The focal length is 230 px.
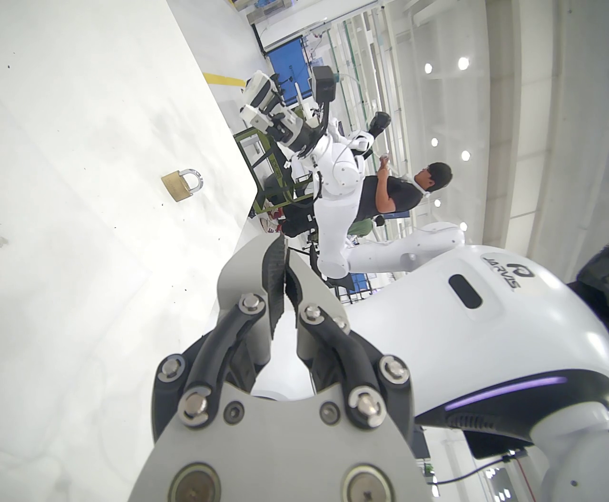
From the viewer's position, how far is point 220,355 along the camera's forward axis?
72 millimetres

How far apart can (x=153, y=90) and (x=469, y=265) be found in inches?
24.27

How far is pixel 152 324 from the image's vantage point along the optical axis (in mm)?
281

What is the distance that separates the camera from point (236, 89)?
291.2 centimetres

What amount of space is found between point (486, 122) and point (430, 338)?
4788mm

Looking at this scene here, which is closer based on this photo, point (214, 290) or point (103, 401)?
point (103, 401)

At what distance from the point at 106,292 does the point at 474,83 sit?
5.083 metres

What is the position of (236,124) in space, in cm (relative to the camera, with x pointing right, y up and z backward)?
(-59.7, 150.3, -261.3)

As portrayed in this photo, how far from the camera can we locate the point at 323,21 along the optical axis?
416.8 cm

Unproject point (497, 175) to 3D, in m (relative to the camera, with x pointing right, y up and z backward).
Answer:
(3.556, 1.331, -3.645)

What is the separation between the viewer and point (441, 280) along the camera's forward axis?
0.363 m

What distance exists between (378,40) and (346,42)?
2.186 ft

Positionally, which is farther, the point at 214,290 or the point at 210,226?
the point at 210,226

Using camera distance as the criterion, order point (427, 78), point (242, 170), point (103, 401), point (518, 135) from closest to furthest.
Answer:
point (103, 401) → point (242, 170) → point (518, 135) → point (427, 78)

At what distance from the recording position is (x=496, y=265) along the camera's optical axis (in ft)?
1.060

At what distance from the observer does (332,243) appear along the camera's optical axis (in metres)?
0.616

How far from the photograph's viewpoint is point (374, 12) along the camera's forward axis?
3.833 m

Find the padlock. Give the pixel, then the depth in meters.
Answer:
(180,184), 0.364 meters
